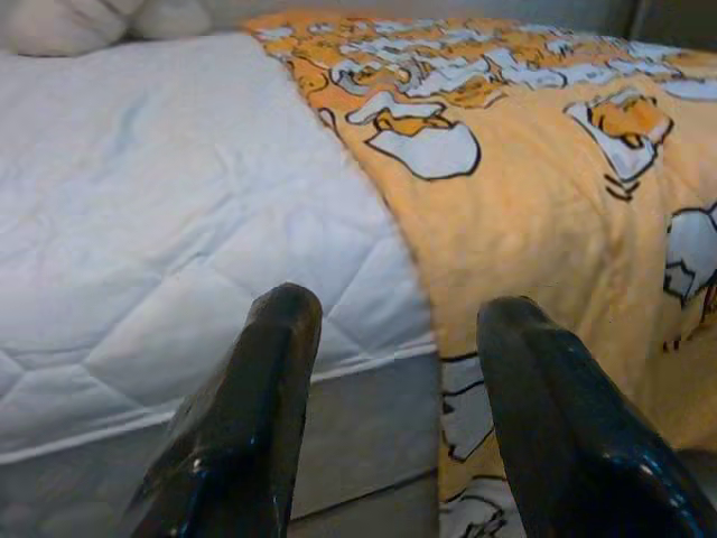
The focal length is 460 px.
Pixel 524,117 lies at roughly 57.9 centimeters from the camera.
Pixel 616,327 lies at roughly 47.7 centimeters from the camera.
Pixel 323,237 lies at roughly 41.6 centimeters from the camera.
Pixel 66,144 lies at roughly 57.1 centimeters from the camera.
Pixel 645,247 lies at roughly 46.9 centimeters from the camera.
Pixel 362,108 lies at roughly 62.9 centimeters from the camera.
